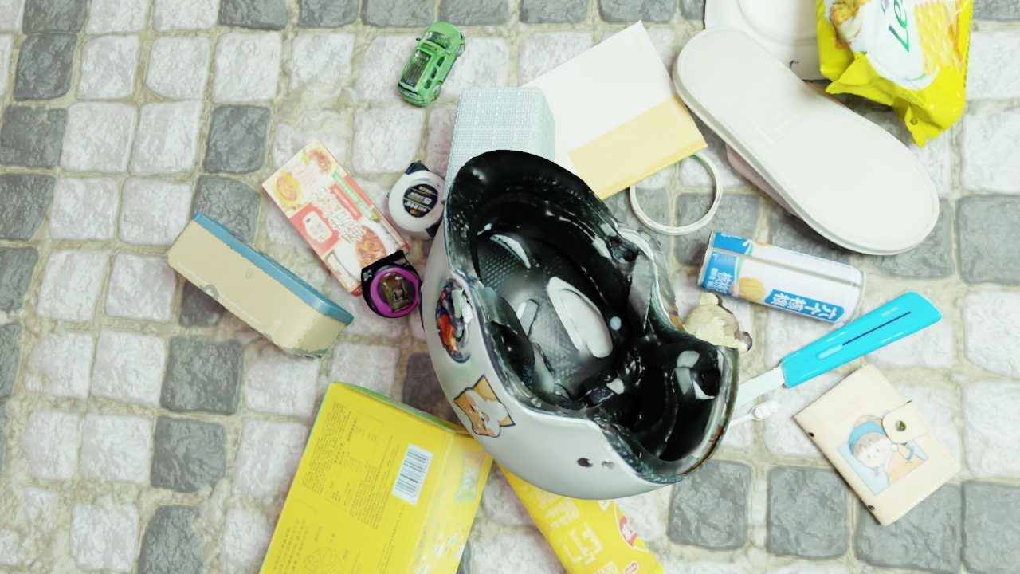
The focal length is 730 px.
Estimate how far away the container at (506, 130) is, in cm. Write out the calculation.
Endpoints: (451, 139), (555, 139)
Actual span ≈ 9.6 cm
Apparent span = 555 − 451 = 104 px
Distance from the camera = focal length × actual span ÷ apparent span = 730 × 9.6 ÷ 104 = 67.4 cm
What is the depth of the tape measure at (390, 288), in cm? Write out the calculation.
Endpoints: (376, 260), (407, 314)
Actual span ≈ 5.9 cm
Apparent span = √((407 − 376)² + (314 − 260)²) = 62 px
Distance from the camera = focal length × actual span ÷ apparent span = 730 × 5.9 ÷ 62 = 69.5 cm
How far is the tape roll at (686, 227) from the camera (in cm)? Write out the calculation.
Endpoints: (639, 221), (721, 178)
Actual span ≈ 8.9 cm
Apparent span = √((721 − 639)² + (221 − 178)²) = 93 px
Distance from the camera = focal length × actual span ÷ apparent span = 730 × 8.9 ÷ 93 = 69.9 cm
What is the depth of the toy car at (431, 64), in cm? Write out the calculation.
Endpoints: (452, 25), (409, 103)
Actual span ≈ 9.1 cm
Apparent span = √((452 − 409)² + (103 − 25)²) = 89 px
Distance from the camera = focal length × actual span ÷ apparent span = 730 × 9.1 ÷ 89 = 74.6 cm
